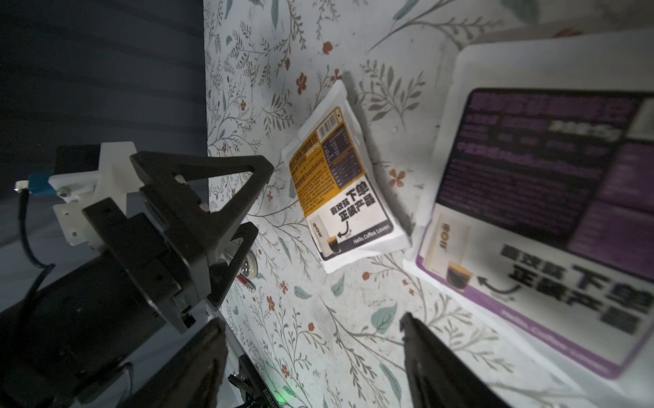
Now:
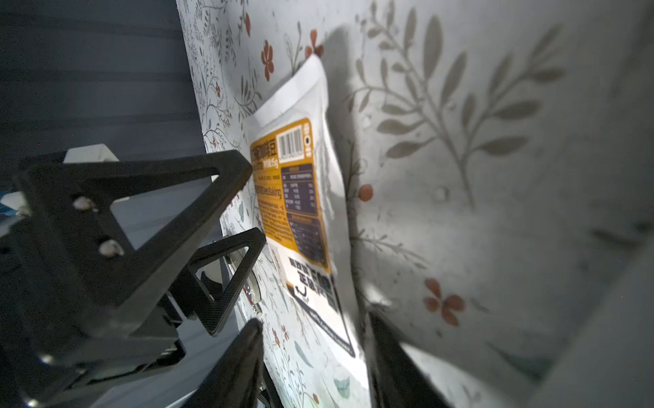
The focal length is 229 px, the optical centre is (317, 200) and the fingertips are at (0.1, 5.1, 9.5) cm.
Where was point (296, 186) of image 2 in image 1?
[334, 143]
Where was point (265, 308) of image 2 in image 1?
[262, 280]
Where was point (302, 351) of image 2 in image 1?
[302, 289]
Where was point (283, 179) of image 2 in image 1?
[324, 148]
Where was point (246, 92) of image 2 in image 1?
[276, 103]
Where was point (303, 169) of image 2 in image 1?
[338, 130]
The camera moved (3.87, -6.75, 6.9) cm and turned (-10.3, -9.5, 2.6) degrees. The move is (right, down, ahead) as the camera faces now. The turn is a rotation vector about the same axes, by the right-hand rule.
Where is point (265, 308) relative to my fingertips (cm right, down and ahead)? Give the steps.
Same point in image 1: (262, 280)
Lens distortion: small
Without the rotation = (262, 280) rotated by (10.3, 9.5, -2.6) degrees = (305, 236)
Parallax in y = 236 - 308 = -72 px
Pixels from centre = 236 - 200 = 36 px
Depth = (focal length × move down - pixels from centre × move ahead) / parallax = (229 × (-6.75) - 36 × 6.9) / (-72) = (-1545.75 - 248.4) / (-72) = -1794.15 / (-72) = 24.9 cm
Right of the camera ≈ -5.6 cm
Down from the camera ≈ 11.0 cm
Offset = (right, down, depth) - fingertips = (-5.6, 11.0, 24.9) - (0.1, 5.1, 9.5) = (-5.7, 5.9, 15.4) cm
Would the fingertips close on that exact spot? no
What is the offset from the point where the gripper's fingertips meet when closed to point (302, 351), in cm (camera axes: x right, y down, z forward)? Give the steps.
Same point in image 1: (302, 289)
Lens distortion: small
Without the rotation = (302, 289) rotated by (10.3, 9.5, -2.6) degrees = (343, 244)
Parallax in y = 244 - 351 = -107 px
Pixels from centre = 244 - 200 = 44 px
Depth = (focal length × move down - pixels from centre × move ahead) / parallax = (229 × (-6.75) - 44 × 6.9) / (-107) = (-1545.75 - 303.6) / (-107) = -1849.35 / (-107) = 17.3 cm
Right of the camera ≈ -1.1 cm
Down from the camera ≈ 10.7 cm
Offset = (right, down, depth) - fingertips = (-1.1, 10.7, 17.3) - (0.1, 5.1, 9.5) = (-1.2, 5.6, 7.8) cm
Would the fingertips close on that exact spot? no
